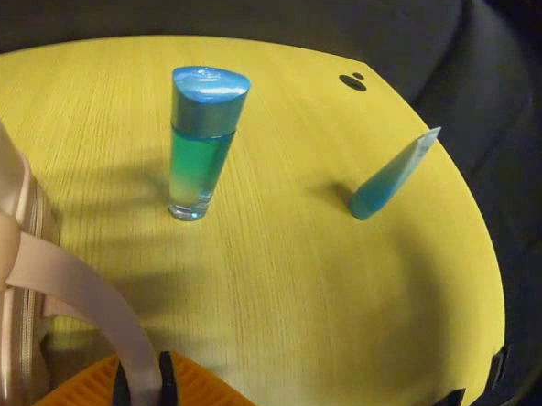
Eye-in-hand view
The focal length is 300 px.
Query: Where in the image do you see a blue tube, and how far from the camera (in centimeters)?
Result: (390, 174), 23.7 centimetres
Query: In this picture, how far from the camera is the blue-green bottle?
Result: I'd estimate 15.0 centimetres.
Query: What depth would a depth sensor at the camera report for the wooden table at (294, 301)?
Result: Roughly 22.2 centimetres.
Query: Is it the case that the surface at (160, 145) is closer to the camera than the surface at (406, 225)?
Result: yes
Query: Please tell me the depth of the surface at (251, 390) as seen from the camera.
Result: Estimated at 17.2 centimetres.
